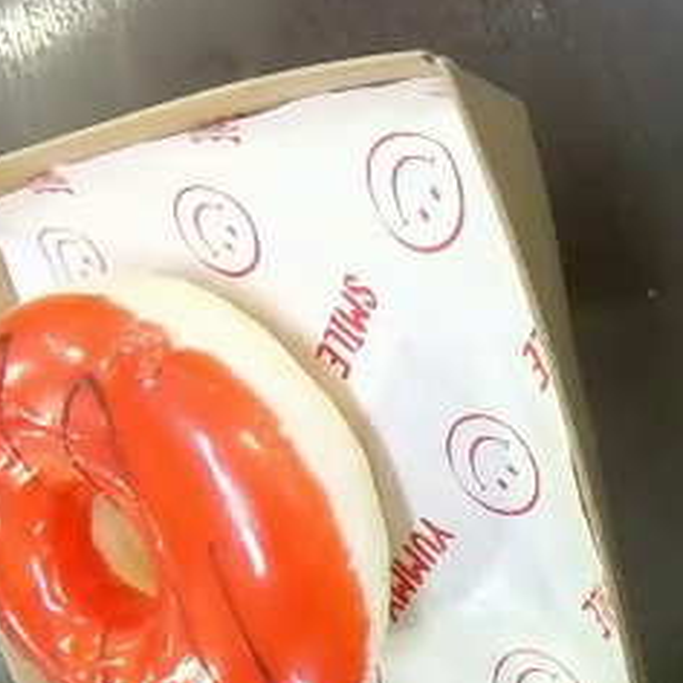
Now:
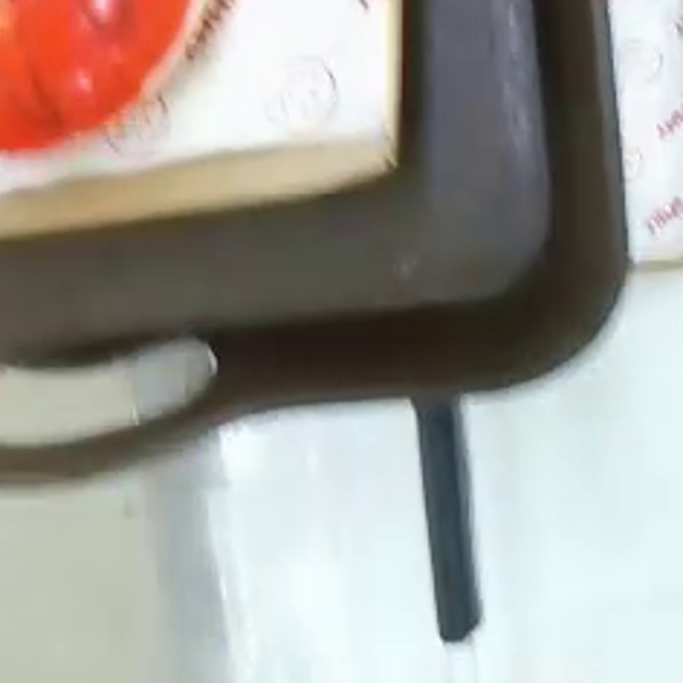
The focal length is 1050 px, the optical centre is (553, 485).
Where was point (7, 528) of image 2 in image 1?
hidden
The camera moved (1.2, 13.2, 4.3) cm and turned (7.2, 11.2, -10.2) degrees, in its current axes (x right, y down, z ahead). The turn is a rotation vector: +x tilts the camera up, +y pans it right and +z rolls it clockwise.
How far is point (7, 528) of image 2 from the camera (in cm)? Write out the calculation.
Same point in image 1: hidden, so can't triangulate
Depth ≈ 55.0 cm
